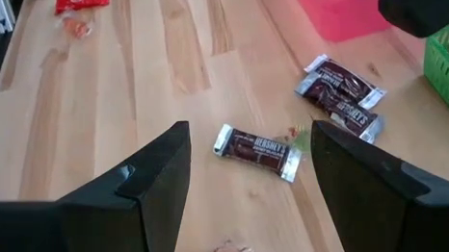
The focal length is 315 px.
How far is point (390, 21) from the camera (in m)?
0.252
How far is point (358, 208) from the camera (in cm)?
7.7
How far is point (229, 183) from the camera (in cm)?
28.0
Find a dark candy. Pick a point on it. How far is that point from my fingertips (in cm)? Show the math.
Where the fingertips would meet: pixel (259, 138), depth ≈ 10.9 cm
Dark candy: pixel (255, 152), depth ≈ 28.7 cm
Forward = object depth - fingertip depth = 28.7 - 10.9 = 17.8 cm
Right of the fingertips ≈ 1.3 cm
Down from the fingertips ≈ 4.3 cm
Total distance = sqrt(forward^2 + right^2 + down^2) = sqrt(17.8^2 + 1.3^2 + 4.3^2) = 18.4 cm
